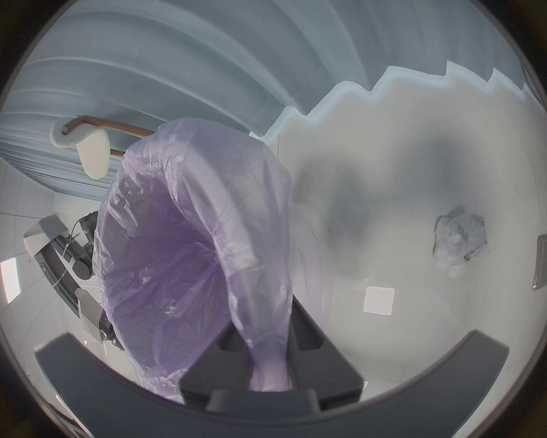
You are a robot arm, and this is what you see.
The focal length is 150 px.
pixel (396, 271) z distance from camera = 23.8 centimeters.
camera-nearest of pixel (385, 189) and pixel (310, 143) = Pixel (385, 189).
range to pixel (371, 296) = 26.3 centimeters.
pixel (222, 111) ↔ pixel (359, 103) distance = 43.6 centimeters.
direct distance pixel (371, 296)–pixel (396, 271) = 7.7 centimeters.
depth reading for pixel (222, 111) = 41.7 centimeters.
